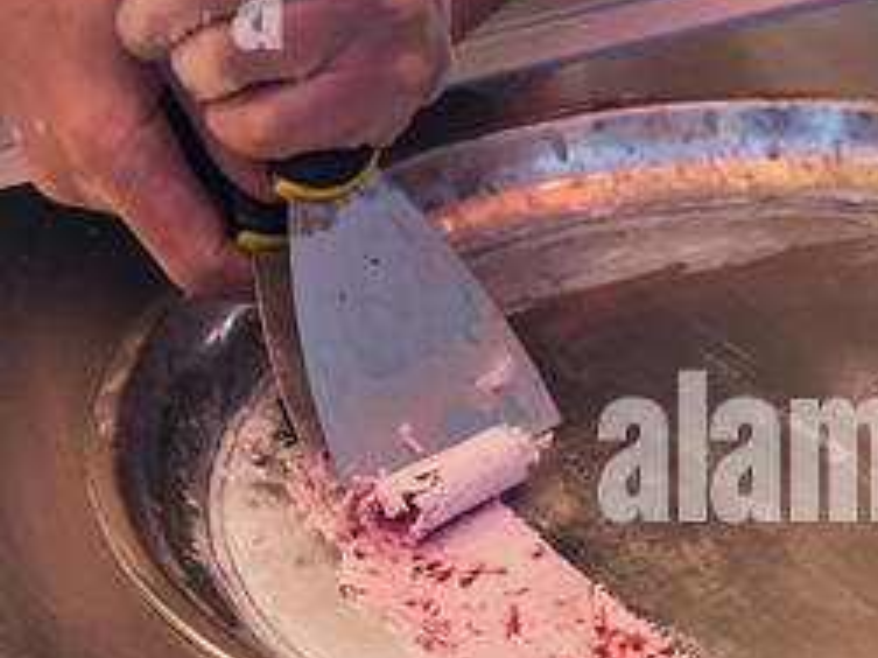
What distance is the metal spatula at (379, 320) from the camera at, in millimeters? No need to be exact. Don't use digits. Eight hundred seventy-nine millimetres
